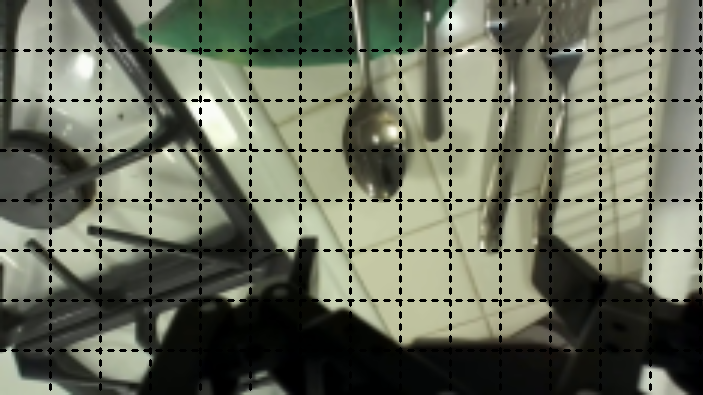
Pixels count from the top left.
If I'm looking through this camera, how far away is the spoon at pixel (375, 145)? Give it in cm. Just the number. 23.4
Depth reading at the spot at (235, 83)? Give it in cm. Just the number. 23.5
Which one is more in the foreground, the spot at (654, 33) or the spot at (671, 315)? spot at (671, 315)
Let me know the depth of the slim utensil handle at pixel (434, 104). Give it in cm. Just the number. 23.9
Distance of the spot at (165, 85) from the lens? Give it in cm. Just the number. 23.7
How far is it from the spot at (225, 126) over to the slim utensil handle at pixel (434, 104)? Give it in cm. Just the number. 12.9
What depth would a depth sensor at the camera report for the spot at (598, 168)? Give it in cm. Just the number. 27.0
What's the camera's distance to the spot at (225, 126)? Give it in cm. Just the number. 25.1
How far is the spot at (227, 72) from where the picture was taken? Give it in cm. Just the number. 23.2
